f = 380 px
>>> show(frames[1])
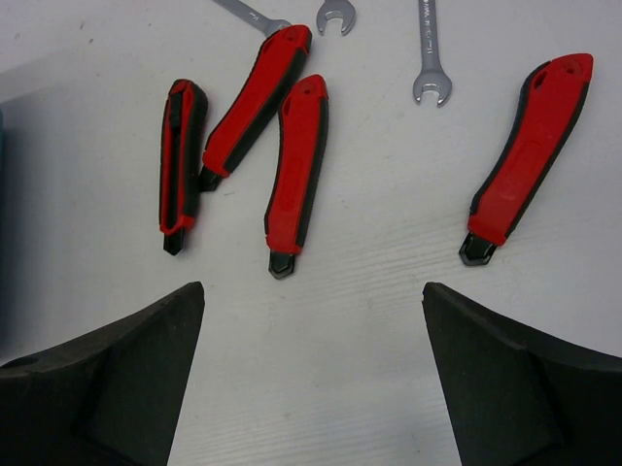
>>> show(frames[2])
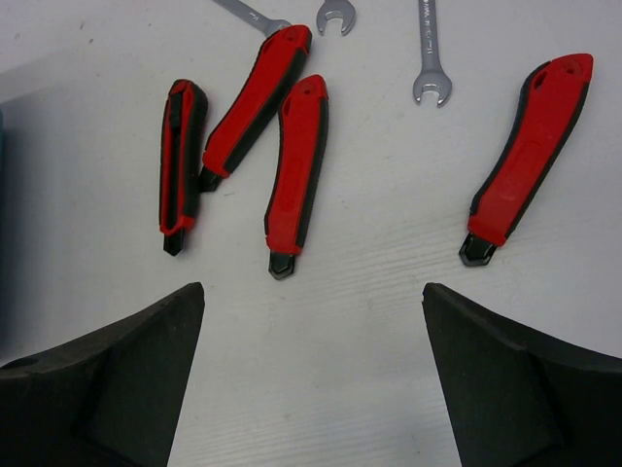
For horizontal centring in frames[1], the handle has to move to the left.
